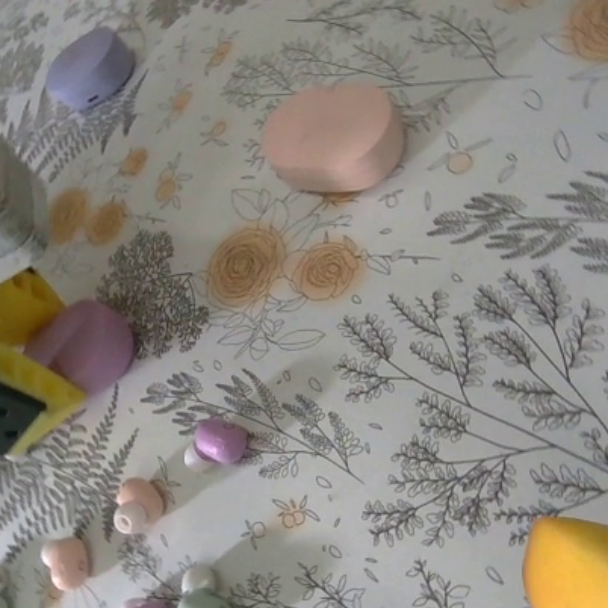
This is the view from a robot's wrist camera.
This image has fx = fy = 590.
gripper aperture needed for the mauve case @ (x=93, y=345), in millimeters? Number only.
42
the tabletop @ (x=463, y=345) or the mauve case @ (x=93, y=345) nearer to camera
tabletop
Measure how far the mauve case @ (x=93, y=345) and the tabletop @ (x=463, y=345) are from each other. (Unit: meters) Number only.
0.157
